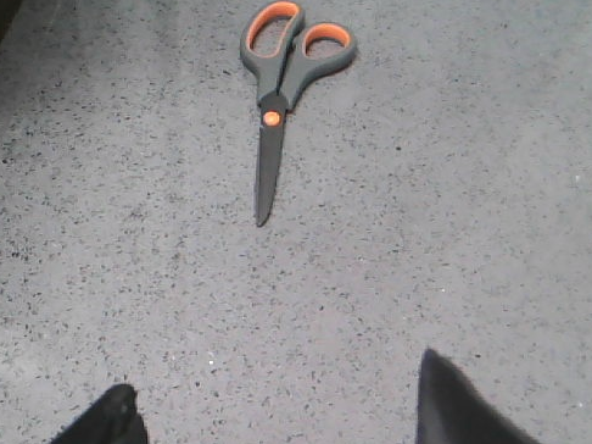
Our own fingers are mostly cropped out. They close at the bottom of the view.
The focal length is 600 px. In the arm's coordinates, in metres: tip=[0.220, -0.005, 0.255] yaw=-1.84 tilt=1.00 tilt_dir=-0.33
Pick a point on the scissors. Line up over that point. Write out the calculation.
Scissors: at (285, 71)
Going straight down, the gripper lands: below the picture
Error right in the picture ≈ 0.016 m
Error up in the picture ≈ 0.295 m
Picture right, in the arm's axes = (cos(yaw), sin(yaw)) = (cos(-1.84), sin(-1.84)) = (-0.266, -0.964)
Picture up, in the arm's axes = (-sin(yaw), cos(yaw)) = (0.964, -0.266)
Move = error right × picture right + error up × picture up = 0.016 × (-0.266, -0.964) + 0.295 × (0.964, -0.266) = (0.280, -0.094) m
Goal = tip + move = (0.220, -0.005) + (0.280, -0.094) = (0.500, -0.099) m
Length of the move = √(0.280² + (-0.094)²) = 0.295 m
Lined up to begin with (within 0.02 m)? 0.295 ≥ 0.02, so no
